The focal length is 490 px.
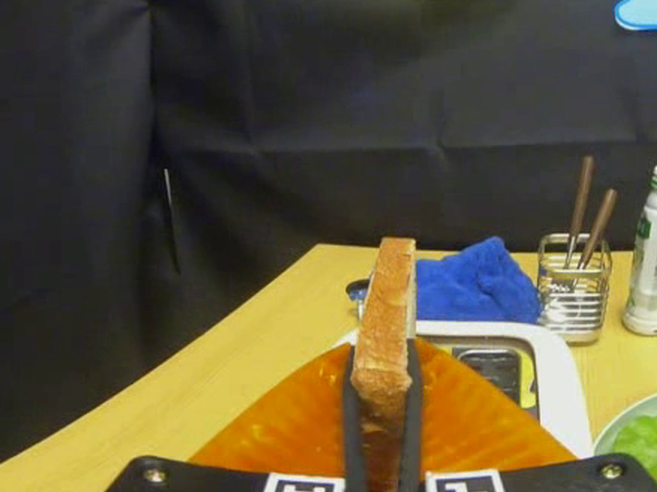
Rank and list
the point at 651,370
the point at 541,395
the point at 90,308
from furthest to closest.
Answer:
the point at 90,308
the point at 651,370
the point at 541,395

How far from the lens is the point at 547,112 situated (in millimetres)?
635

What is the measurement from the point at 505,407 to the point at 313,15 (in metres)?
0.79

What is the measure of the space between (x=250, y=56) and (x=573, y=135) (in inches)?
22.45

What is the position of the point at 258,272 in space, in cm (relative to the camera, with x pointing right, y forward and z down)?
(-14.1, 98.2, 6.5)

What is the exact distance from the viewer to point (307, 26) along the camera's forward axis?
738 millimetres

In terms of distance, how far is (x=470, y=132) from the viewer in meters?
0.70

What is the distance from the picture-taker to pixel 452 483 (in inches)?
2.93

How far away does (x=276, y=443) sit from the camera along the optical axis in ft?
0.32

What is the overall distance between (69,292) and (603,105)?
98.1 cm

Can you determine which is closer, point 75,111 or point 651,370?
point 651,370

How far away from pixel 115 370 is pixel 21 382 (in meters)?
0.24

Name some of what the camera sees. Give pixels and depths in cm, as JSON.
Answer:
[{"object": "orange tray", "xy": [298, 425], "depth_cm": 10.6}, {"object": "wooden table", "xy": [133, 432], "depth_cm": 40.5}]

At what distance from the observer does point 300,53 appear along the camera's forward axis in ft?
2.51

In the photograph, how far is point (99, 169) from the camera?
0.87m

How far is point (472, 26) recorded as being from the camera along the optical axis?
0.63 m

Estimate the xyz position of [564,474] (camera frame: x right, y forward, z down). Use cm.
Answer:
(3.9, 7.1, 4.9)

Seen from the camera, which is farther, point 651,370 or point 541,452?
point 651,370
